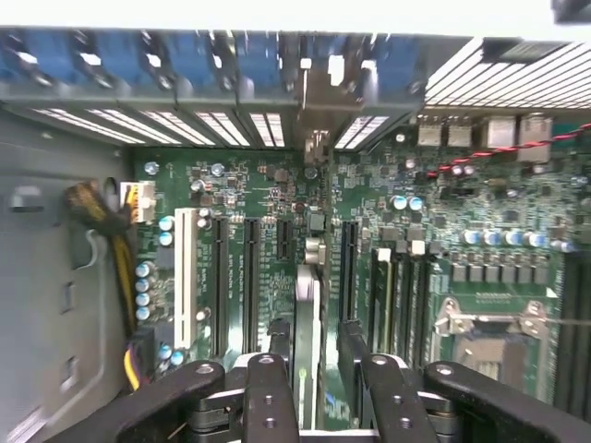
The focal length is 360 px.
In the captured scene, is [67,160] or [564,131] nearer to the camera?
[67,160]

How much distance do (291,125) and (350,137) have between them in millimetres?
37

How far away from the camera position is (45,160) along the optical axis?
0.157m

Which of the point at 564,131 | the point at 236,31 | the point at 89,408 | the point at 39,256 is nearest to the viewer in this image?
the point at 236,31

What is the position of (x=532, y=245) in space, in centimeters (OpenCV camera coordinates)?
(15.1, 1.2, 22.9)

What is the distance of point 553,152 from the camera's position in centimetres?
22.9

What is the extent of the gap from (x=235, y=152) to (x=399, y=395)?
0.586ft

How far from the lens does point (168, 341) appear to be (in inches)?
9.17

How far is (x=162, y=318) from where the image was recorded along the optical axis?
23.4cm

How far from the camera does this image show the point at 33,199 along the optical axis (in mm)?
151

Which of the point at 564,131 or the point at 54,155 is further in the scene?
the point at 564,131

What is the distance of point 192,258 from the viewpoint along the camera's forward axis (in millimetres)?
224

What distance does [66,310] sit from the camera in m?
0.177

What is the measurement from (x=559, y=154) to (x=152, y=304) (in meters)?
0.277

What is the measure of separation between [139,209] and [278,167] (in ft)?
0.283

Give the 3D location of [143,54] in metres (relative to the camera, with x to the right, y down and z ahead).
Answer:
(-0.045, -0.051, 0.108)

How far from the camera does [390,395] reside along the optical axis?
0.085 metres

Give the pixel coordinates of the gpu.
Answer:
[307, 324]

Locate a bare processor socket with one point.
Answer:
[485, 328]
